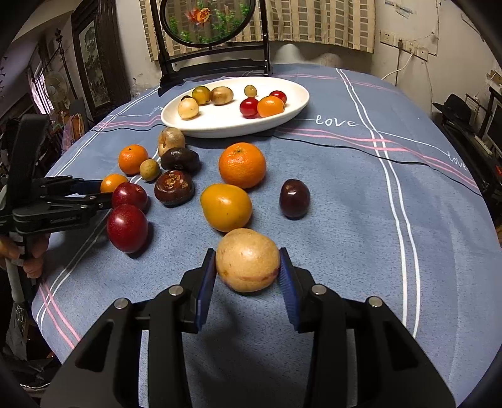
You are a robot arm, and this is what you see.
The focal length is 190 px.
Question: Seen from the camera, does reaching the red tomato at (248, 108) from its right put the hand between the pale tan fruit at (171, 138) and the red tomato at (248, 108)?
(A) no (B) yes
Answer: A

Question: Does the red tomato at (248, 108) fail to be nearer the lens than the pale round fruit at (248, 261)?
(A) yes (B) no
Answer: A

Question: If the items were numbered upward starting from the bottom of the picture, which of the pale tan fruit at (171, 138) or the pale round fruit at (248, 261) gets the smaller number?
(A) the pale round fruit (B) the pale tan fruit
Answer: A

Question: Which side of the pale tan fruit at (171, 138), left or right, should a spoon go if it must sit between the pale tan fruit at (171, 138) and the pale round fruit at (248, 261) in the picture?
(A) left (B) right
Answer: B

